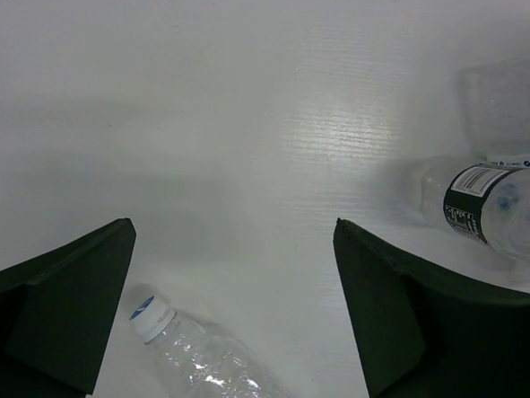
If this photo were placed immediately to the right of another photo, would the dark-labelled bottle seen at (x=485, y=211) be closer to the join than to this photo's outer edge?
No
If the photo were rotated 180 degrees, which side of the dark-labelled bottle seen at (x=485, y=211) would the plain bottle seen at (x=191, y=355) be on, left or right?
Right
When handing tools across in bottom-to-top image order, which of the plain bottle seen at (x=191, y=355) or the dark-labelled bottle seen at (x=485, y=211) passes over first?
The plain bottle
